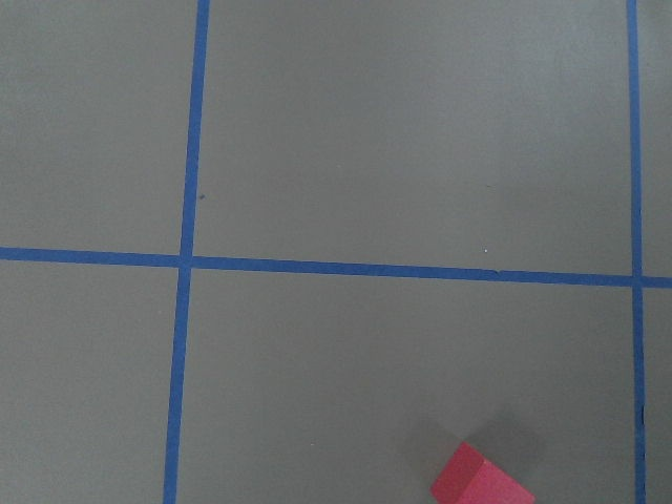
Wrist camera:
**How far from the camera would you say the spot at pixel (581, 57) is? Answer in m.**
0.459 m

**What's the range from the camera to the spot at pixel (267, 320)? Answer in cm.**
41.0 cm

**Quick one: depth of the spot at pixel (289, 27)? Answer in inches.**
17.0 in

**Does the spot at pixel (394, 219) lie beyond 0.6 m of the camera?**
nope

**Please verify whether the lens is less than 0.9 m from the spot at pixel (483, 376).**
yep

